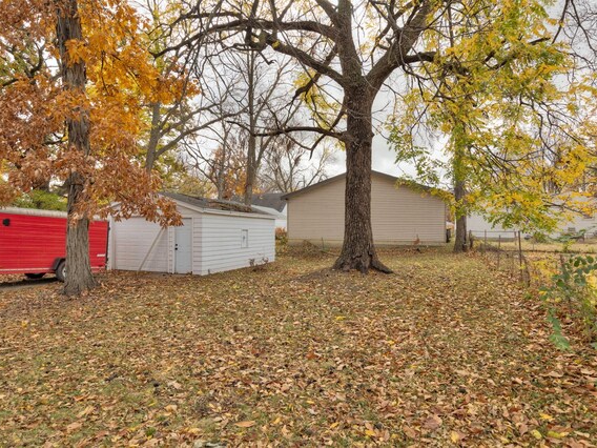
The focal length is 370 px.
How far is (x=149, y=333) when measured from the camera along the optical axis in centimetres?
553

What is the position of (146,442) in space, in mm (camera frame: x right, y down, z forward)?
(-1202, 1727, 2914)

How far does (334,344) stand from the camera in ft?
15.9

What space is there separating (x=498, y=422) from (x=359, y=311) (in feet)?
10.7

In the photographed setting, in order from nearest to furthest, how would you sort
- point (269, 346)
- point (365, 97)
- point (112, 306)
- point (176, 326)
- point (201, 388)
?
point (201, 388), point (269, 346), point (176, 326), point (112, 306), point (365, 97)

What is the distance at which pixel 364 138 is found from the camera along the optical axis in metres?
9.52

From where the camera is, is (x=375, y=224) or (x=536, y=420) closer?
(x=536, y=420)

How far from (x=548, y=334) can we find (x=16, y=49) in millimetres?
19361

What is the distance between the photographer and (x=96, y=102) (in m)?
8.13

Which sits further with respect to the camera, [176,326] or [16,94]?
[16,94]

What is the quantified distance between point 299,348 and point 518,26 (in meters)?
5.90

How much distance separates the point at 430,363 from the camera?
13.6 feet

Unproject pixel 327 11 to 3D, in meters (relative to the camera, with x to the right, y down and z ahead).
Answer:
(0.69, -5.11, 8.79)

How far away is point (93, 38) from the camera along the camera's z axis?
23.9ft

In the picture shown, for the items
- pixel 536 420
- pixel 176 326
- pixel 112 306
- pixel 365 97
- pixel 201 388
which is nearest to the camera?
pixel 536 420

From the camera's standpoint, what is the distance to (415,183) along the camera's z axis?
18.5 meters

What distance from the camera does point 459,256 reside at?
1765 cm

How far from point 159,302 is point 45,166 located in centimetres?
344

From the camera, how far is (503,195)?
21.4 ft

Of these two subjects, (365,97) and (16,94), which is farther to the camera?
(365,97)

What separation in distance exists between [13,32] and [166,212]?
4948mm

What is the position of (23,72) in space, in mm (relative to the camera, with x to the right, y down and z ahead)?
(-10946, -6049, 14721)

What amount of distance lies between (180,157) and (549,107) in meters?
19.0
